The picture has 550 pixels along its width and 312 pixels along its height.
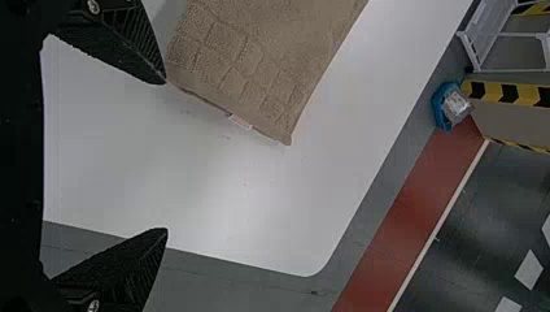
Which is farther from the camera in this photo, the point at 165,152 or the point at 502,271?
the point at 502,271

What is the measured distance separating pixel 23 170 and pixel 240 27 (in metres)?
0.209

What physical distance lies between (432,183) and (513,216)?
8.085 feet

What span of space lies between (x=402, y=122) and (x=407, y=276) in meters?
2.540

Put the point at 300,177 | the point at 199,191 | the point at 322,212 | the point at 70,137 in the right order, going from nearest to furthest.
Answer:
the point at 70,137 < the point at 199,191 < the point at 300,177 < the point at 322,212

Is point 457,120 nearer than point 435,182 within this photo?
Yes

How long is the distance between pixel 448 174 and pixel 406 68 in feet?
7.550

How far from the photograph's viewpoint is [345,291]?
2037 mm

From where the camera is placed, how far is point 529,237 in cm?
454.0

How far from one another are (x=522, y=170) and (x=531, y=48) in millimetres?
2255

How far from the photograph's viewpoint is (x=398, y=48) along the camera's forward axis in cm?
40.7

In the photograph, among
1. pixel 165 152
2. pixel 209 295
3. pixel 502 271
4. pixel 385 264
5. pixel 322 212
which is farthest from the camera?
pixel 502 271

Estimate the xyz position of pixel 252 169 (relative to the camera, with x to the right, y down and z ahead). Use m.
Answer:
(-0.032, 0.018, 0.335)

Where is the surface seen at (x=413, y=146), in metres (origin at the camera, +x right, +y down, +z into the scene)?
(0.927, -0.059, 1.942)

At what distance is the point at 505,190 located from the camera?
3.281 m

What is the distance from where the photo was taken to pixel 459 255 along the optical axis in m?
3.093

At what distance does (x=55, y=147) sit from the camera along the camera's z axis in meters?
0.228

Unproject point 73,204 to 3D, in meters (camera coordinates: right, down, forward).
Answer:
(-0.182, 0.044, 0.247)

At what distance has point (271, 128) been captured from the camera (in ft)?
1.025

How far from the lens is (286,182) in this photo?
368mm

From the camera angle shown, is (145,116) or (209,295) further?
(209,295)

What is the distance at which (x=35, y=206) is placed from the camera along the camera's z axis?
9.3cm

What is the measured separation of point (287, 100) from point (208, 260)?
123.0cm
